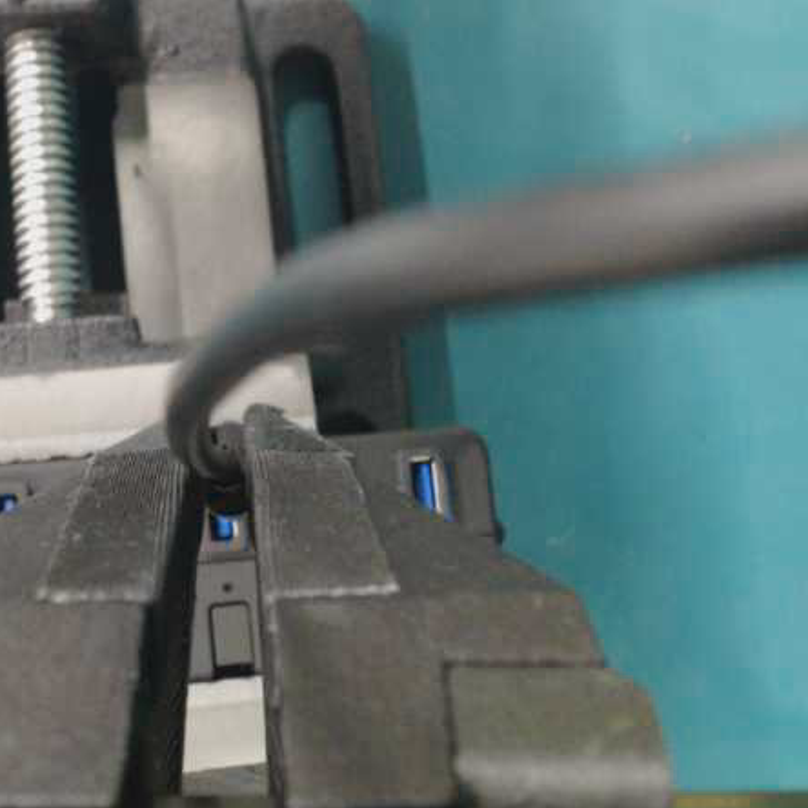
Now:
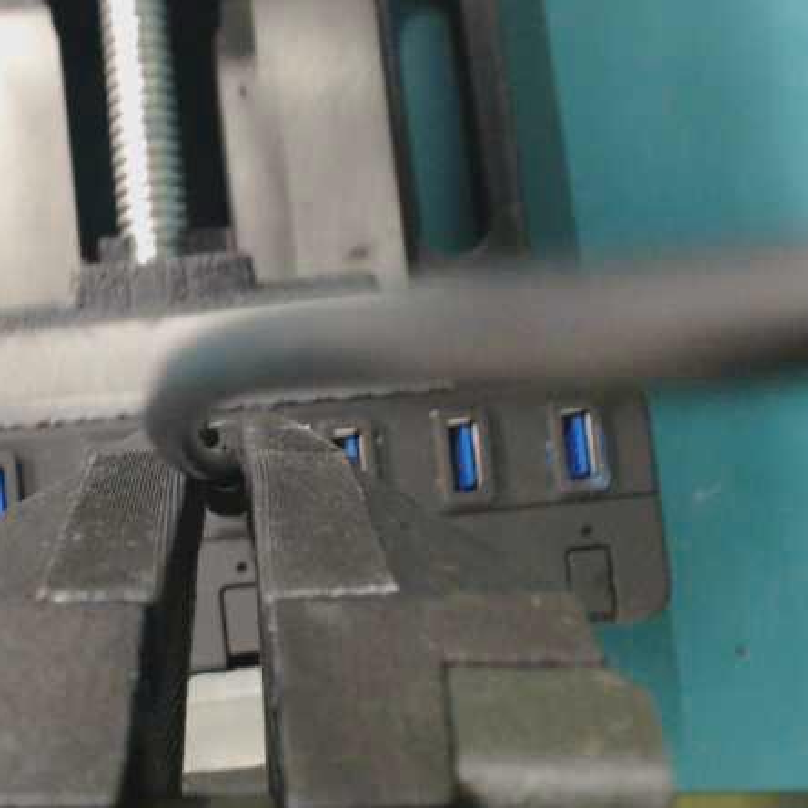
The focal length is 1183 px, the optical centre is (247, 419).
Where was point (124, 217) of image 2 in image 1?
[24, 281]
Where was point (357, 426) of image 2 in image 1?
hidden
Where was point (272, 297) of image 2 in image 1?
[155, 355]
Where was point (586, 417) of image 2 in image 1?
[432, 466]
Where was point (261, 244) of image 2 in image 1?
[148, 308]
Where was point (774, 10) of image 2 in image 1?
[619, 108]
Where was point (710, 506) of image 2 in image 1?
[563, 551]
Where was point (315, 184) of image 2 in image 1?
[201, 256]
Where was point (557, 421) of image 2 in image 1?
[407, 468]
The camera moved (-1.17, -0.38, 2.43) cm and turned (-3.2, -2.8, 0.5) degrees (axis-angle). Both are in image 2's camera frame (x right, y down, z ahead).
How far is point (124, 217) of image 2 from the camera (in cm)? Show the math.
Match in image 1: (24, 281)
Lens distortion: small
With the camera's turn undone = (24, 281) rotated by (3.2, 2.8, -0.5) degrees = (80, 217)
Disparity in x = 80 - 124 = -44 px
Pixels from centre = 80 - 247 = -167 px
Depth = (focal length * move right - pixels from centre * move ahead) / disparity = (1183 * (-1.17) - (-167) * 2.43) / (-44) = (-1384.11 - (-405.81)) / (-44) = -978.3 / (-44) = 22.2 cm
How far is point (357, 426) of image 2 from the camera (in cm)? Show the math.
Match in image 1: hidden, so can't triangulate
Estimated depth ~ 20.8 cm
